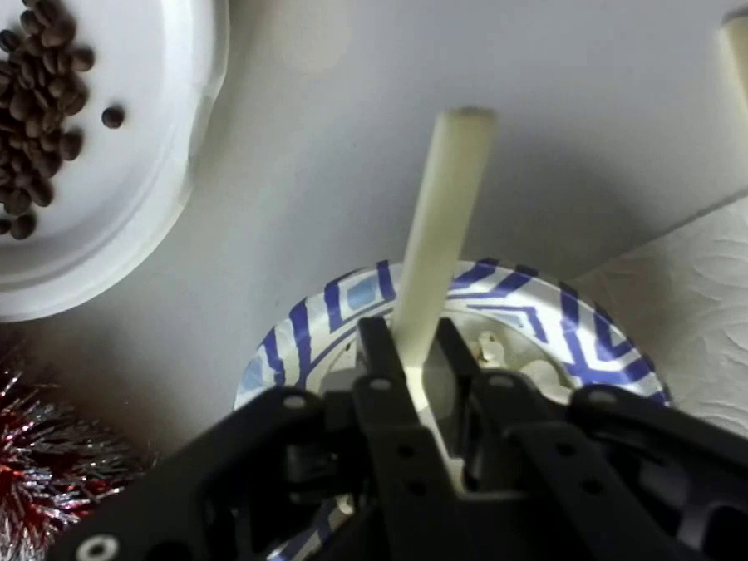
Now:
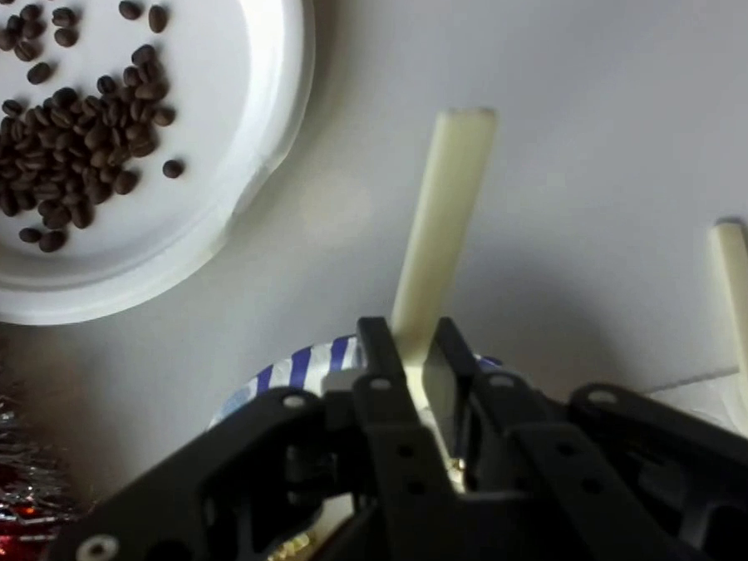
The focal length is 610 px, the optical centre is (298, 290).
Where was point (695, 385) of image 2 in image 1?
[715, 213]
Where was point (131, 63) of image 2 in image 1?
[24, 7]
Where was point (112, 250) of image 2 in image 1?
[85, 220]
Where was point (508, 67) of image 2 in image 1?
out of view
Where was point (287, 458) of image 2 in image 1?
on the gripper
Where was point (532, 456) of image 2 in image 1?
on the gripper
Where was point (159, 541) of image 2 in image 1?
on the gripper
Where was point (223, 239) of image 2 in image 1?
[188, 187]
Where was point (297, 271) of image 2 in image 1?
[275, 193]
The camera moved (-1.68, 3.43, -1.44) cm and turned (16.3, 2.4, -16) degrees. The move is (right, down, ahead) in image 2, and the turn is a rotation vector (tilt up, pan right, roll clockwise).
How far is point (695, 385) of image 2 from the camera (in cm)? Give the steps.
In image 1: (715, 213)
Lens distortion: small
Without the rotation = (715, 213) rotated by (-16.3, -2.4, 16) degrees = (672, 501)
Disparity in y = 501 - 385 = 116 px
Pixels from centre = 501 - 290 = 211 px
Depth = (focal length · move down - pixels from centre · move ahead) / disparity = (610 · 3.43 - 211 · (-1.44)) / 116 = (2092.3 - (-303.84)) / 116 = 2396.14 / 116 = 20.7 cm
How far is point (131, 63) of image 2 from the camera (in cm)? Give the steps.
In image 1: (24, 7)
Lens distortion: small
Without the rotation = (24, 7) rotated by (-16.3, -2.4, 16) degrees = (81, 133)
Disparity in y = 133 - 63 = 70 px
Pixels from centre = 133 - 290 = -157 px
Depth = (focal length · move down - pixels from centre · move ahead) / disparity = (610 · 3.43 - (-157) · (-1.44)) / 70 = (2092.3 - 226.08) / 70 = 1866.22 / 70 = 26.7 cm
